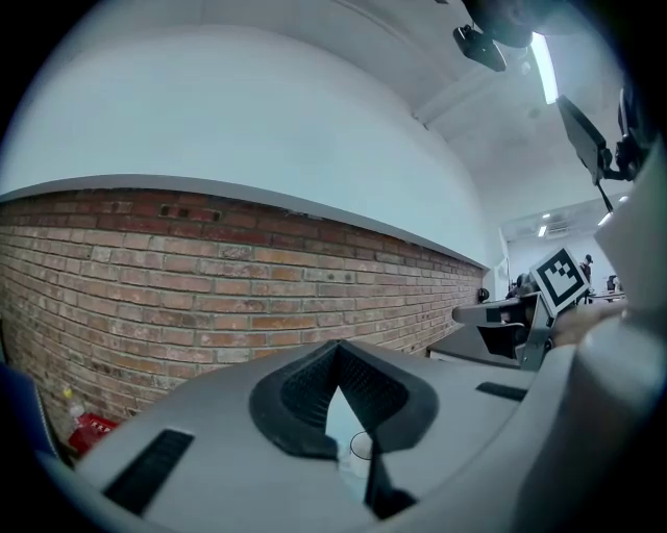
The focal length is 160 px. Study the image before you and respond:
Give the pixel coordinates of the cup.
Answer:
[362, 449]

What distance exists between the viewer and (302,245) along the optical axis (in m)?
0.586

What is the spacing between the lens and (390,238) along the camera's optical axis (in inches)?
32.58

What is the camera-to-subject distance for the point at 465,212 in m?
1.291

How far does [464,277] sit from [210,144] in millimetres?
2079

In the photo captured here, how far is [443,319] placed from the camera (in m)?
1.048

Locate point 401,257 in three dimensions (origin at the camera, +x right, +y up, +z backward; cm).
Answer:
(39.3, 4.2, -85.6)

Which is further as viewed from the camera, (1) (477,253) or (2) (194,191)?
(1) (477,253)

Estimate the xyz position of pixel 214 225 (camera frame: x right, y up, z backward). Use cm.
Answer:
(-39.5, 13.2, -44.2)

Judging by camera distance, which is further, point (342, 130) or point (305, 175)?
point (342, 130)

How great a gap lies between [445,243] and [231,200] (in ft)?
3.870

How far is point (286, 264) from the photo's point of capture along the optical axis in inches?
21.66

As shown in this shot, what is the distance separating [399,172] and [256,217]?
29.55 inches

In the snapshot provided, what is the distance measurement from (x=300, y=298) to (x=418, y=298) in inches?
28.99

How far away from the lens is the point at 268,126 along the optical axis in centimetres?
41.8

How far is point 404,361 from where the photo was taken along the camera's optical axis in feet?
0.245

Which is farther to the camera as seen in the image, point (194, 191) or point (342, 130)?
point (342, 130)

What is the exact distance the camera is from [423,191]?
0.851 metres
